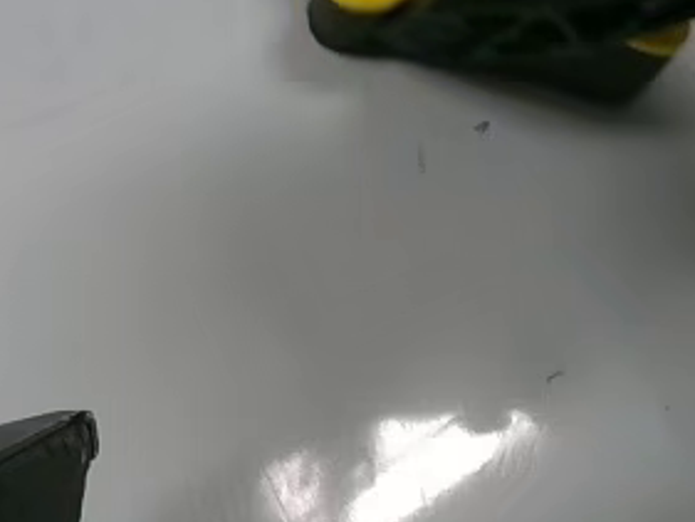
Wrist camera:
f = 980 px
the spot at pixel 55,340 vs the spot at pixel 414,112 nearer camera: spot at pixel 55,340
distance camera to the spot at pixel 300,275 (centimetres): 17
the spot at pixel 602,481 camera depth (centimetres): 15
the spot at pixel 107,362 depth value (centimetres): 15
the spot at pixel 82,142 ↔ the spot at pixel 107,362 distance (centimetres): 4
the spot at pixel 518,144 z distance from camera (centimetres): 19
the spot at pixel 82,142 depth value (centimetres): 18
